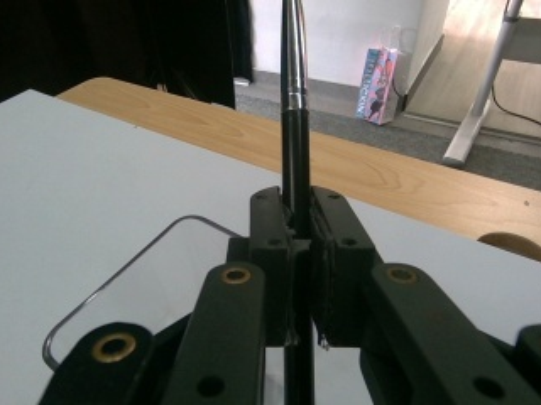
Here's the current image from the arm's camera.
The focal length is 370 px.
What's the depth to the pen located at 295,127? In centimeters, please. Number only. 11
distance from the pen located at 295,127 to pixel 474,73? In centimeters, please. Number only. 218
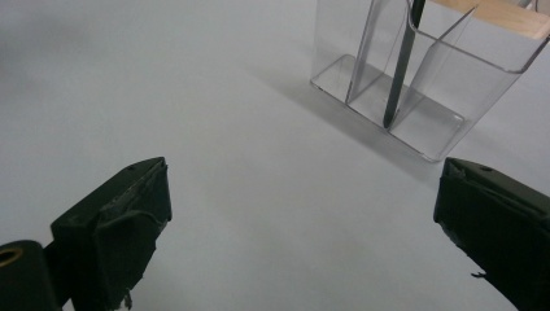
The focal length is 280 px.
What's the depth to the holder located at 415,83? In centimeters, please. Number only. 17
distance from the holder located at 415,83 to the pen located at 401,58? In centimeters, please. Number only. 2
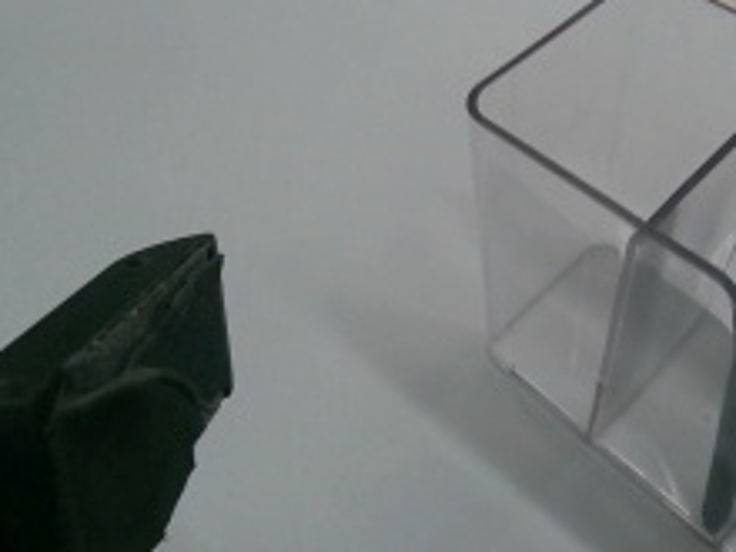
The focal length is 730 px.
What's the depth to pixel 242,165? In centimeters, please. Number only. 28
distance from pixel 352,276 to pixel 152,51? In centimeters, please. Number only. 15
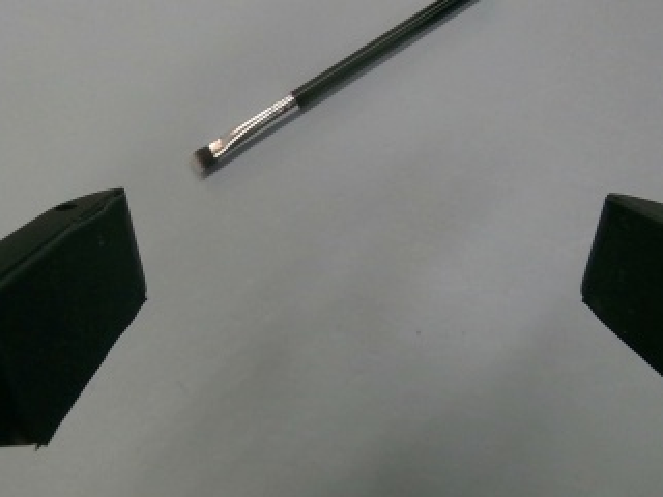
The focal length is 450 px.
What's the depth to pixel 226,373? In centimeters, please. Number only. 16
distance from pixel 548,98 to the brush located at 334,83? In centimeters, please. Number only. 9
